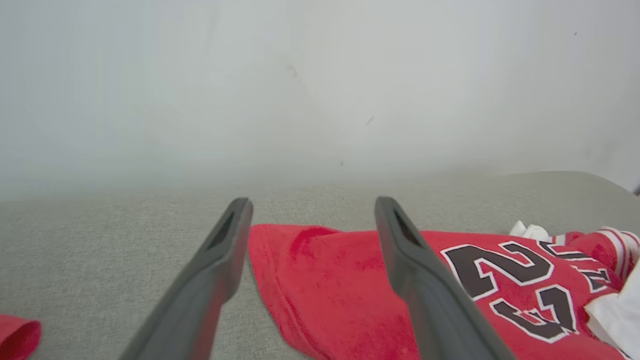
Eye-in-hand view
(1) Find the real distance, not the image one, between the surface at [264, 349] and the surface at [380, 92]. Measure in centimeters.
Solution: I get 39.1 centimeters.
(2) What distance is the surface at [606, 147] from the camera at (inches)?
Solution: Estimated at 30.0 inches.
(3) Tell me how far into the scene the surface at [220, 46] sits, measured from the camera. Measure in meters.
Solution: 0.360 meters from the camera.
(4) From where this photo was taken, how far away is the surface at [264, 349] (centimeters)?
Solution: Looks like 19.0 centimeters.
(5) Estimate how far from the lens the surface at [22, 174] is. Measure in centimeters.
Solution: Its depth is about 38.8 centimeters.
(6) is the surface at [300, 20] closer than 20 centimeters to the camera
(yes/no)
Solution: no
